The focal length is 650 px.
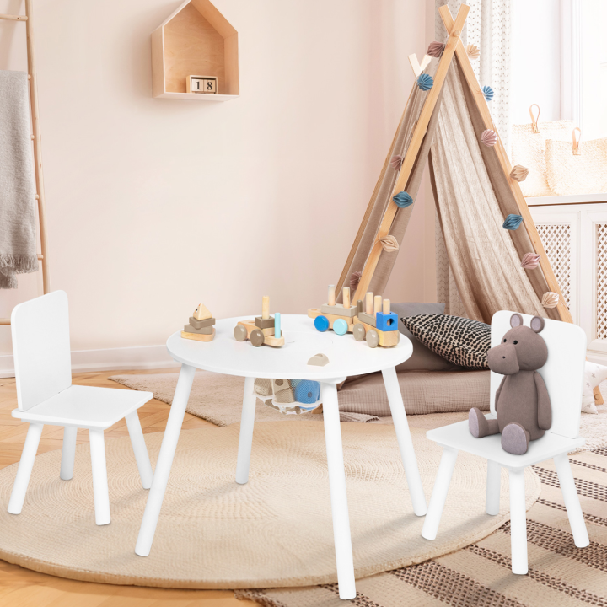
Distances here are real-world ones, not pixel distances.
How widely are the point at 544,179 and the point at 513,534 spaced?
8.24 feet

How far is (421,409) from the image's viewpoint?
8.53ft

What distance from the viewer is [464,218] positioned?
2.92 metres

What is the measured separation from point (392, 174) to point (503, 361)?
1684mm

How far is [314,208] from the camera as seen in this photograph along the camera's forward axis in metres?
3.81

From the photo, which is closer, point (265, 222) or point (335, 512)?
point (335, 512)

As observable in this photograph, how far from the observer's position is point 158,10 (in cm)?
341

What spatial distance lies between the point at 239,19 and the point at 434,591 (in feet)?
10.4

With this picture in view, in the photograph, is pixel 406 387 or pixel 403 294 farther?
pixel 403 294

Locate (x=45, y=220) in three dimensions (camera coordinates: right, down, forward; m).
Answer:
(-1.30, -0.42, 3.29)

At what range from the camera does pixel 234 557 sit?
1.47 metres

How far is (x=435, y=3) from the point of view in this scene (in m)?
3.81

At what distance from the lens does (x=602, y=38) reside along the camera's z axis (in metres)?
3.63

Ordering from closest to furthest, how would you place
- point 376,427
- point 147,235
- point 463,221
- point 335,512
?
point 335,512 → point 376,427 → point 463,221 → point 147,235

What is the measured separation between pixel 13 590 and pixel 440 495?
959 mm

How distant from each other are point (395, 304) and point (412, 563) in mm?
1702

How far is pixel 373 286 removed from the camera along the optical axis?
107 inches

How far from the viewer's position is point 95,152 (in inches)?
134

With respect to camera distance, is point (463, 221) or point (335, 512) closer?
point (335, 512)

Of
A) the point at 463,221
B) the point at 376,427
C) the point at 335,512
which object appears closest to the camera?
the point at 335,512

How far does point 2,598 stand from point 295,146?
2.90m

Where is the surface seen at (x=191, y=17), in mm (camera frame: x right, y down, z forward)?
(-596, -1527, 3469)

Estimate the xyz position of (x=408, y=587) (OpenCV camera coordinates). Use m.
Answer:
(0.22, 0.60, 1.37)
